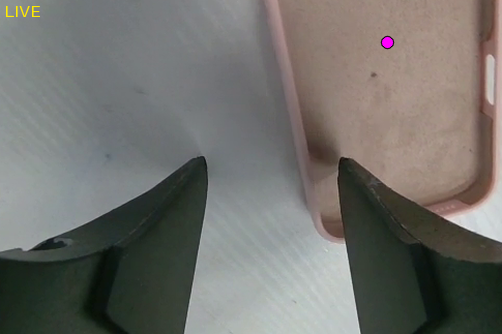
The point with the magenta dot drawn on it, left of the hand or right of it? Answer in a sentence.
To reach the point with the magenta dot drawn on it, the hand has to go right.
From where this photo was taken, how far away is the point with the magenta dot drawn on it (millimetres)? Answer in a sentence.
Relative to the camera, the point with the magenta dot drawn on it sits at a depth of 141 mm.
